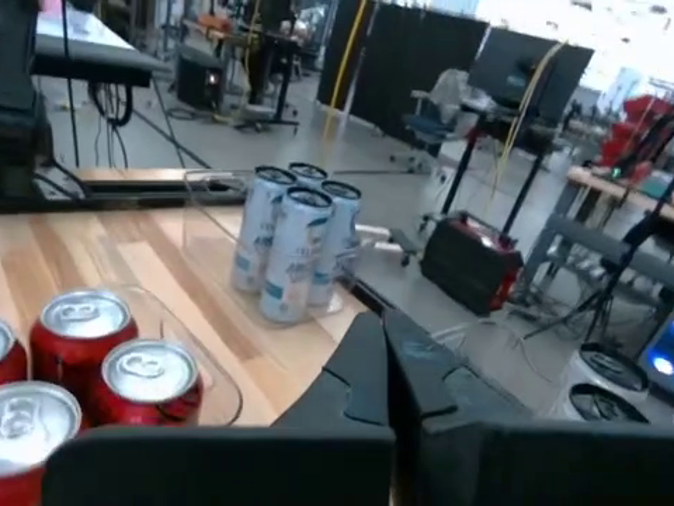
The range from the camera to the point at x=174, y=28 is 536.7 cm.
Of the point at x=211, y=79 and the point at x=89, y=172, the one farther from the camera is the point at x=211, y=79.
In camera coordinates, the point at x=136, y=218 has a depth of 70.5 cm.
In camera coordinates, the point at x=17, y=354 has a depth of 25.9 cm.
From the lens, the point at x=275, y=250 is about 52.8 cm away.
